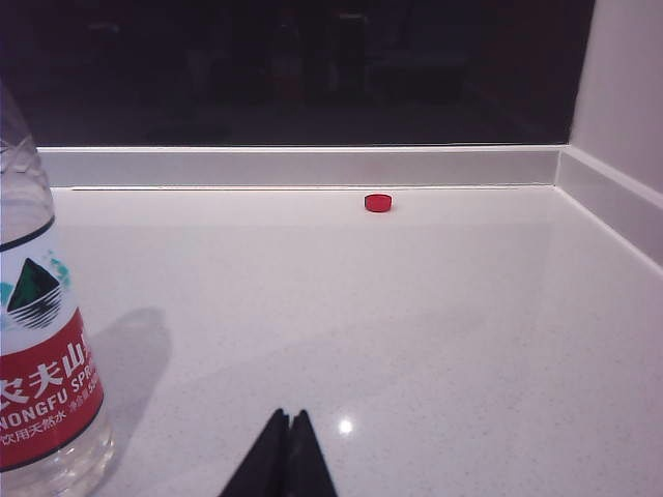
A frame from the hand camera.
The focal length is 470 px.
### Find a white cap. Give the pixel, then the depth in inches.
I can't see the white cap here.

